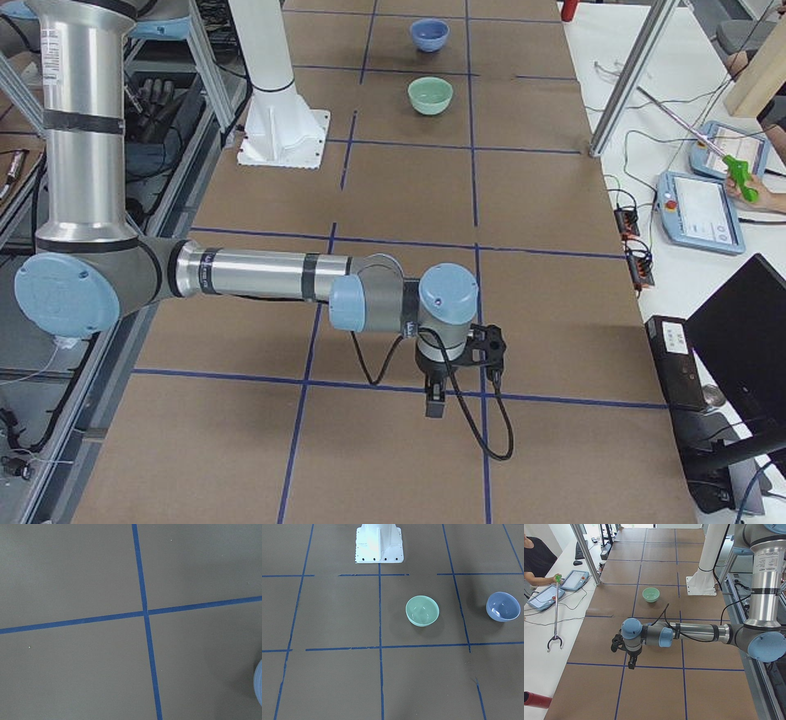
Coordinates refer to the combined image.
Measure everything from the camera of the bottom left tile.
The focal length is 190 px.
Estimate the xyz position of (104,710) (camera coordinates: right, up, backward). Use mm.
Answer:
(-51, -169, -365)

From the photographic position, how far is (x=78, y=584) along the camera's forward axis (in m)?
0.38

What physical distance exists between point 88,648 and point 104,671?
0.178 ft

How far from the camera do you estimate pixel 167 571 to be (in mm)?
375

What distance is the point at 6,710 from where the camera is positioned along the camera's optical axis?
36.5cm

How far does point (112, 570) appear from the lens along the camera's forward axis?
1.232 feet

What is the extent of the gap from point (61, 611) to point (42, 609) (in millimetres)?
38

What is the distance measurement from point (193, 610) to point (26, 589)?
332 mm

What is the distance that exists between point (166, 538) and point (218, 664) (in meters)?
0.27

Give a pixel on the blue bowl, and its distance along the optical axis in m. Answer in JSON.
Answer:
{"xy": [259, 684], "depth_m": 0.360}

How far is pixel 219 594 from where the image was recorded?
1.223ft

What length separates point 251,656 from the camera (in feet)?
1.21

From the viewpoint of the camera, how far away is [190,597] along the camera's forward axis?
37.3 centimetres

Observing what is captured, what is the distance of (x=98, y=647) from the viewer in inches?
14.56

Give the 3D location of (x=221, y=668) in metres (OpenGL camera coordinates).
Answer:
(0.175, -0.088, -0.367)
